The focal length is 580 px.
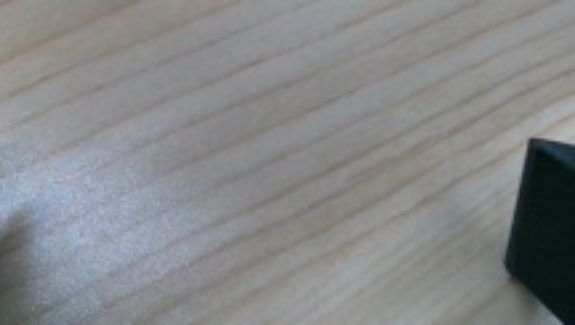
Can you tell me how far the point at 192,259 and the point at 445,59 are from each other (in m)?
0.065

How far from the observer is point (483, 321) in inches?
3.93

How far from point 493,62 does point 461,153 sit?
0.023 m

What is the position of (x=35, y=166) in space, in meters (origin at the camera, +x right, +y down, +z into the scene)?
(-0.045, 0.001, 0.098)

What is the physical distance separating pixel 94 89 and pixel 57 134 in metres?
0.012

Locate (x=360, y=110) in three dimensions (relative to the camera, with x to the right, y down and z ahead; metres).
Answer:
(0.013, -0.010, 0.113)

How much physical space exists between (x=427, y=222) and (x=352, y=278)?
17mm

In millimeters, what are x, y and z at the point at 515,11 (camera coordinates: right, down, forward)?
(47, -32, 130)

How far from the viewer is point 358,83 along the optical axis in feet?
0.380

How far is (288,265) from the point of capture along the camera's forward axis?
9.8 centimetres

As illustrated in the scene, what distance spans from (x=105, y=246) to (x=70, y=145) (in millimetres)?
20

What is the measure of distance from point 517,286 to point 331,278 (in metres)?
0.030

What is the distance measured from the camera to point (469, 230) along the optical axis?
0.106 meters

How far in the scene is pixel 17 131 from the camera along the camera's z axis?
10.0 centimetres

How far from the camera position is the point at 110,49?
0.362 ft

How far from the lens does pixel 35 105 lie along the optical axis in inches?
4.04

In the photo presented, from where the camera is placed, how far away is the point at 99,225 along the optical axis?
3.75 inches

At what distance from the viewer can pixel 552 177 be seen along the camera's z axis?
0.275ft
